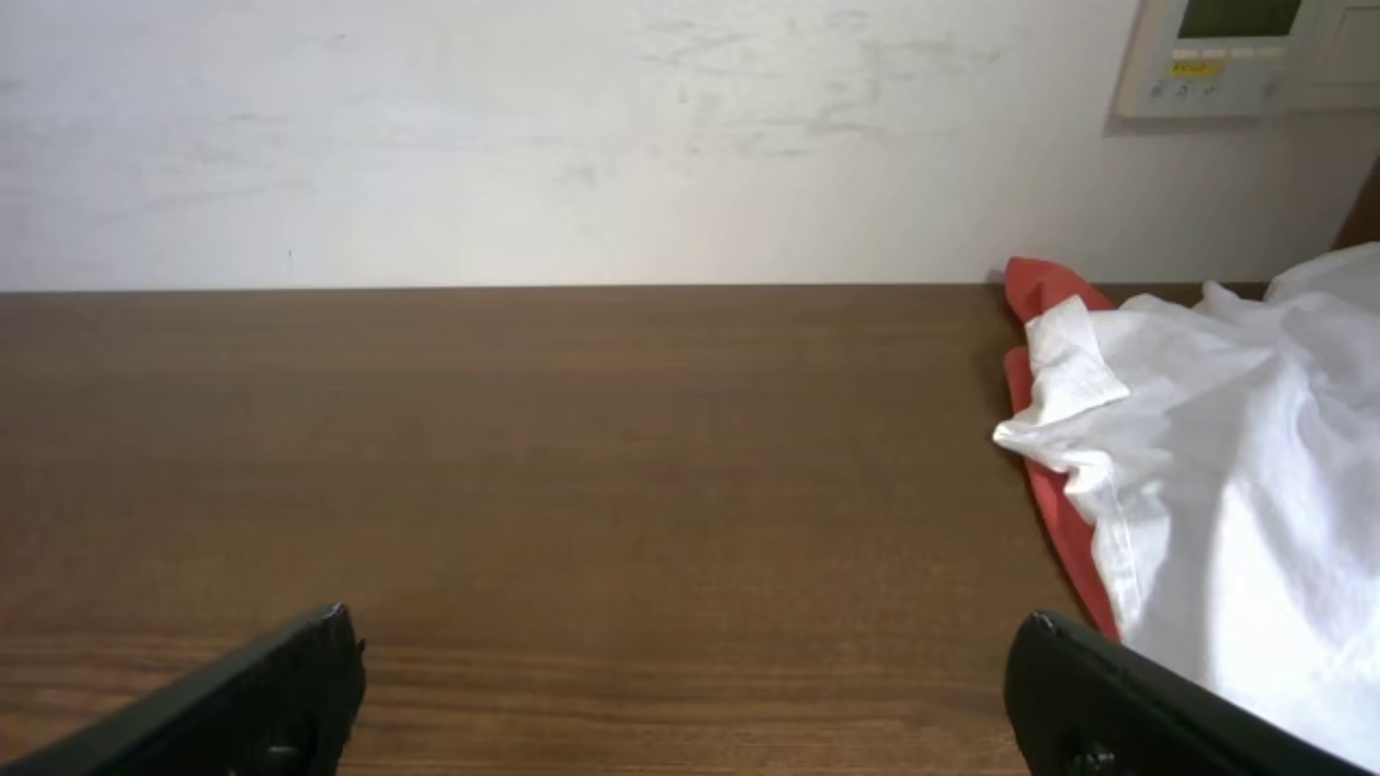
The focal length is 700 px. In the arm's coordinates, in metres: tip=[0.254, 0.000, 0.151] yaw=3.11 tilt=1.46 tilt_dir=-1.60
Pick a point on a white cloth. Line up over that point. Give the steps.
White cloth: at (1199, 417)
Where the gripper would land: below the image
Offset right in the image ≈ 0.256 m
Offset up in the image ≈ 0.227 m
Image right, in the arm's axes = (cos(yaw), sin(yaw)) = (cos(3.11), sin(3.11)) = (-1.000, 0.032)
Image up, in the arm's axes = (-sin(yaw), cos(yaw)) = (-0.032, -1.000)
Move = offset right × image right + offset up × image up = 0.256 × (-1.000, 0.032) + 0.227 × (-0.032, -1.000) = (-0.263, -0.219) m
Goal = tip + move = (0.254, 0.000) + (-0.263, -0.219) = (-0.009, -0.219) m
Distance to move = √((-0.263)² + (-0.219)²) = 0.342 m
Lined up before moving (within 0.02 m)? 0.342 ≥ 0.02, so no
